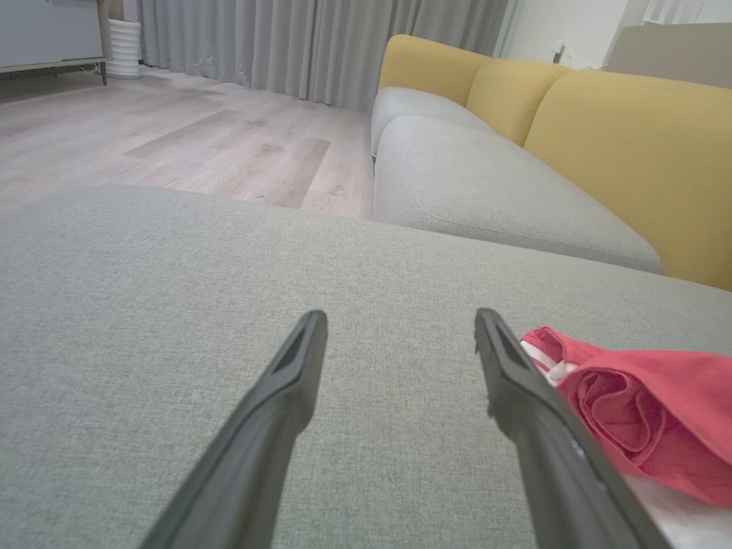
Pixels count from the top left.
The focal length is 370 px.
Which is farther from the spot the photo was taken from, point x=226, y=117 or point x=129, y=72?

Measured from the camera, the farther of point x=226, y=117 and point x=129, y=72 is point x=129, y=72.

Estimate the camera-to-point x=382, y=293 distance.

In camera coordinates, point x=382, y=293 has a depth of 32.4 cm.

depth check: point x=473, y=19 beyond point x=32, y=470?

yes

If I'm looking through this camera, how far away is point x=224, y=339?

The depth of point x=224, y=339 is 25.3 cm.

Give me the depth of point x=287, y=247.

From where the picture was taken, point x=287, y=247 is about 37.0 cm away.

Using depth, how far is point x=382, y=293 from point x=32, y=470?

The vector from point x=382, y=293 to point x=32, y=470 has a length of 23.8 cm.

